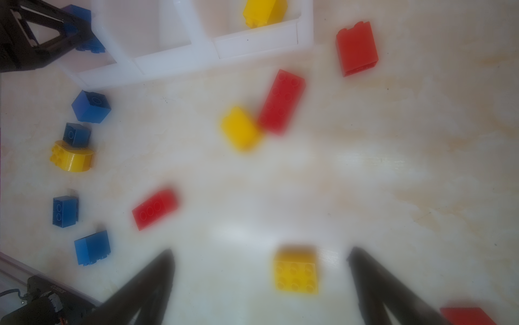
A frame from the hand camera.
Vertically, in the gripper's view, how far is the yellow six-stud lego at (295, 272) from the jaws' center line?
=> 11.2 centimeters down
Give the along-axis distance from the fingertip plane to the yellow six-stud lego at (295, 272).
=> 6.4 centimeters
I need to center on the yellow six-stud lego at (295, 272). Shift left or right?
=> right
